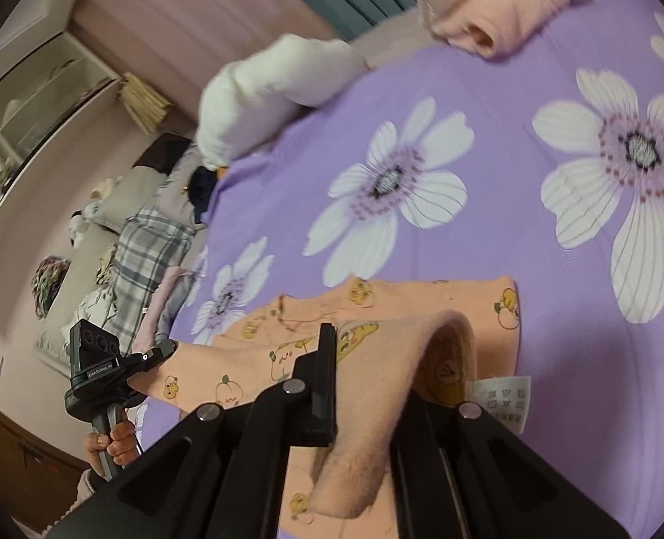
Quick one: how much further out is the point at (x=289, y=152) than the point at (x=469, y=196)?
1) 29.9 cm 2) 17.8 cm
1

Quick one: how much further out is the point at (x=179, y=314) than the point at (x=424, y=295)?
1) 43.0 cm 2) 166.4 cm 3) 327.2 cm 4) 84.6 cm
1

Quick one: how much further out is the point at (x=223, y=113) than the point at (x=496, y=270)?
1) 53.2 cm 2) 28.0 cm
2

